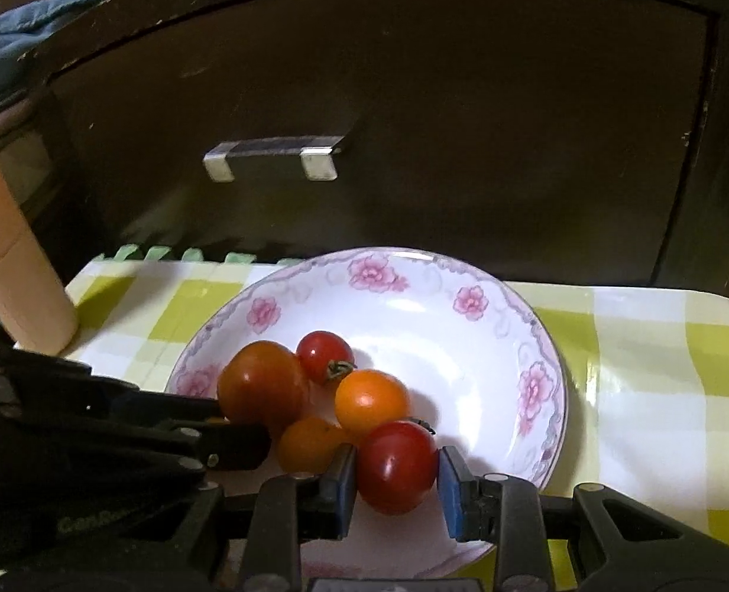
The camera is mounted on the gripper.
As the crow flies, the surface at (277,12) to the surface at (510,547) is 250mm.
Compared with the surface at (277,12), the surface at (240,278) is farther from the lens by 106mm.
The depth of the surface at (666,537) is 58mm.
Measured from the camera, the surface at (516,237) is 240mm away.
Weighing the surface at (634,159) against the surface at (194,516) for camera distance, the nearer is the surface at (194,516).
